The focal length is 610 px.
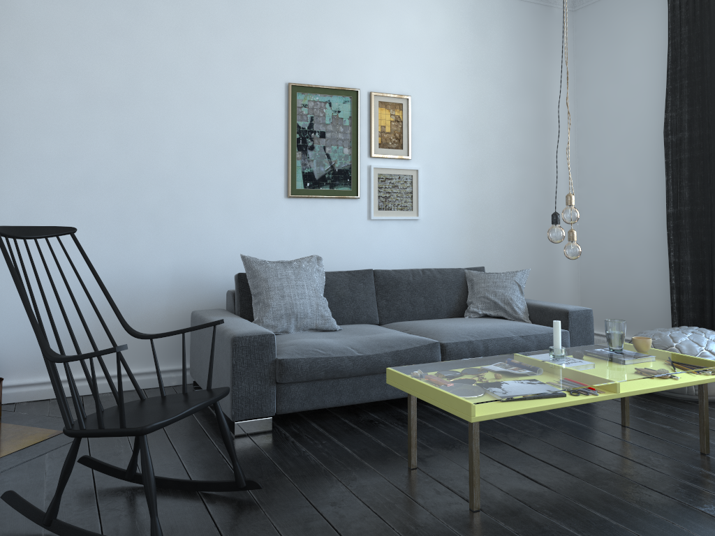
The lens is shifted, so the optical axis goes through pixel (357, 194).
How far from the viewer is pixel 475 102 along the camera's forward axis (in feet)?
16.7

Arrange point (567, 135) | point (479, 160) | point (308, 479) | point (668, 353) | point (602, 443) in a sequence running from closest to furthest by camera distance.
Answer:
point (308, 479)
point (602, 443)
point (479, 160)
point (567, 135)
point (668, 353)

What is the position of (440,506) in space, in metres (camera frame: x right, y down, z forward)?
(0.30, 1.11, 2.20)

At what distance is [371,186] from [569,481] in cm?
258

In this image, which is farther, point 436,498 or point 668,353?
point 668,353

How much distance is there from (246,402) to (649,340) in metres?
1.95

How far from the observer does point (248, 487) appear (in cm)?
227

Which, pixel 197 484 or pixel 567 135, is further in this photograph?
pixel 567 135

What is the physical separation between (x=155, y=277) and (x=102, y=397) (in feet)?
2.49

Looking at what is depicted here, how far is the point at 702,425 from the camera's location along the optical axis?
2.72 meters

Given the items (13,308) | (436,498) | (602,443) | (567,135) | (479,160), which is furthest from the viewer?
(567,135)

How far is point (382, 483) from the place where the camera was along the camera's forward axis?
2399mm

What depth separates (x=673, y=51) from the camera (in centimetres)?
454

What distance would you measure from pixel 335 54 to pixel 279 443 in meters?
2.77

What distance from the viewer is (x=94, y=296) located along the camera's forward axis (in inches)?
147

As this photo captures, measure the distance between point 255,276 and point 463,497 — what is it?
5.86ft

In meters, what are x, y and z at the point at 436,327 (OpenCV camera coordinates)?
(0.49, 0.82, 3.77)

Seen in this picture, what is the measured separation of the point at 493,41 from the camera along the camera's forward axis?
5.19 m

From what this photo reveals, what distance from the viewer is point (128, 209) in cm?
385

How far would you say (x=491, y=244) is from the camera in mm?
5075

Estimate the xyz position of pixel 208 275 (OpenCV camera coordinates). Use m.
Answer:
(-0.98, 0.53, 4.05)

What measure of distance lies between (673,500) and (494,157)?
127 inches
